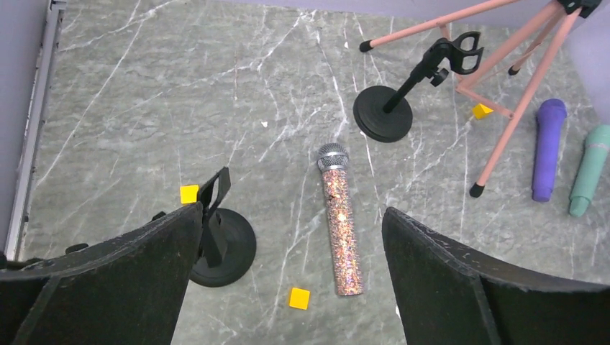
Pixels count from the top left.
Out of the point at x=564, y=51 and the point at x=85, y=78, which is closer in? Answer in a sentence.
Answer: The point at x=85, y=78 is in front.
Out of the point at x=490, y=14 and the point at x=80, y=131, which is closer in? Answer in a sentence.
Answer: The point at x=80, y=131 is in front.
From where this photo was taken, how far away is the point at x=547, y=201? Tell me briefly.
Answer: Depth: 0.579m.
Compute the depth of the point at x=378, y=158 in camera coordinates. Tell me briefly.
Answer: Looks like 0.552m.
Tell me how far into the scene the point at x=139, y=53 sits, measured from the camera. Tell me briefly.
Answer: Approximately 0.523m.
